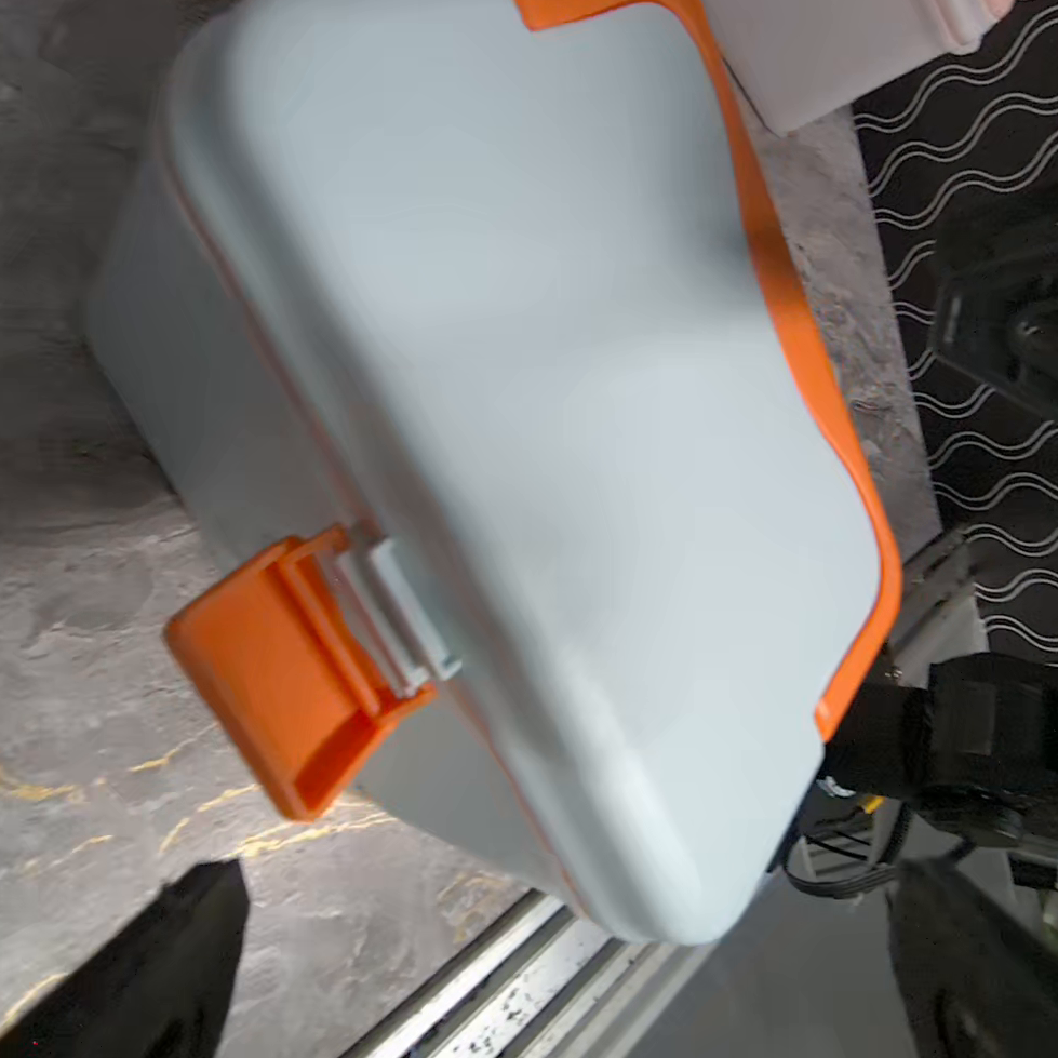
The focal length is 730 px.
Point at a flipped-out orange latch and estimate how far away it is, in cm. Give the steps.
Pixel: (299, 697)
Edges: (241, 566), (369, 755)
Span in the image = sqrt((369 - 241)^2 + (755 - 566)^2) = 228 px
Real span ≈ 4.6 cm
Distance from the camera = focal length * real span / span in the image = 730 * 4.6 / 228 = 14.7 cm
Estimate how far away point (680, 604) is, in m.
0.169
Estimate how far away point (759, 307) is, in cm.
20.4
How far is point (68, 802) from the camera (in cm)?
21.4
